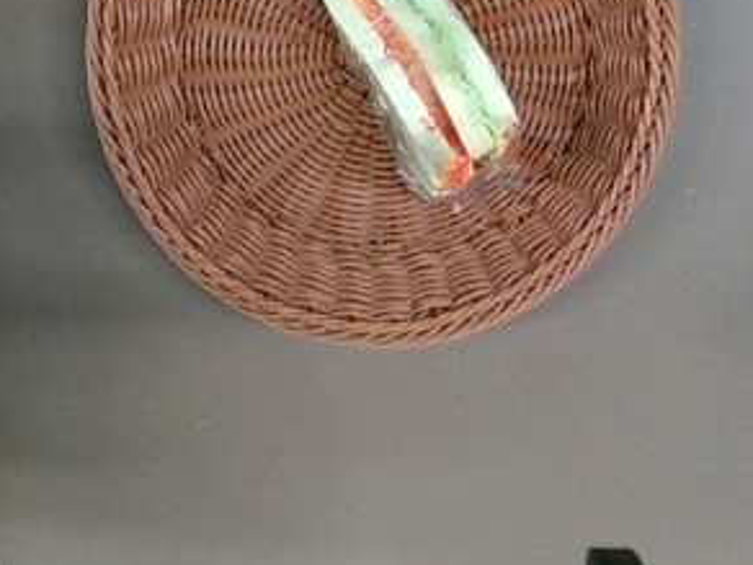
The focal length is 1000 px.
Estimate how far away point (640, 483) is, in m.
0.61
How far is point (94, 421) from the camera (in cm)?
61.6
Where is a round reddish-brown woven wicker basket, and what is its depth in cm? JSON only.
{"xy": [205, 166], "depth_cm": 55.2}
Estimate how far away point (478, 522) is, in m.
0.62
